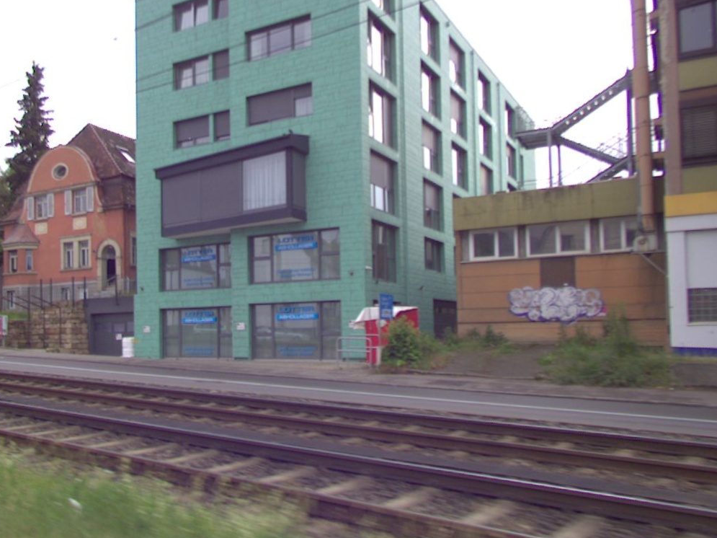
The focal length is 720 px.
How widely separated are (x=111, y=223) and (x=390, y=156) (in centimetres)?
1851

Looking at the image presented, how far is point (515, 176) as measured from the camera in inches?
2248

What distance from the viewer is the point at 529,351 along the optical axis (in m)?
26.6

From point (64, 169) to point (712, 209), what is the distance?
35486 millimetres

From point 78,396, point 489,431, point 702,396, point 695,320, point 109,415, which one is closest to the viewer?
point 489,431

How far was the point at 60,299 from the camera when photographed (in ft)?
141

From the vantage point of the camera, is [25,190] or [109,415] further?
[25,190]

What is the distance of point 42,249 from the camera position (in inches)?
1726

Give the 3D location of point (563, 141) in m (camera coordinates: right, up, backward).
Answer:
(9.17, 5.66, -35.84)

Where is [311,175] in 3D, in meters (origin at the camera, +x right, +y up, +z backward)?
(-2.03, 3.78, -30.42)

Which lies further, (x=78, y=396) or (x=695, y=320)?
(x=695, y=320)

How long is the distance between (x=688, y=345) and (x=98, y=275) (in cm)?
3136

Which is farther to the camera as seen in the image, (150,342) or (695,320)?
(150,342)

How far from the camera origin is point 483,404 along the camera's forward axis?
15313 mm

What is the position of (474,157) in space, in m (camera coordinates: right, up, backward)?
(6.72, 6.50, -45.71)

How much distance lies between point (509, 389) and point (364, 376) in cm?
513

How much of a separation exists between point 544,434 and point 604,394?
29.1 feet

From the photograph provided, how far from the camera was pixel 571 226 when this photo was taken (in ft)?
95.3

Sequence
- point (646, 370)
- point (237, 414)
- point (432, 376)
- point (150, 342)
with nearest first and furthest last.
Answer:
point (237, 414) → point (646, 370) → point (432, 376) → point (150, 342)

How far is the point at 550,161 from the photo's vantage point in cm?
3420

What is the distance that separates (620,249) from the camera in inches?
1118

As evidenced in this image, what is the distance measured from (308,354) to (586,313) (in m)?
10.7

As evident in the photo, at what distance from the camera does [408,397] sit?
16.6m
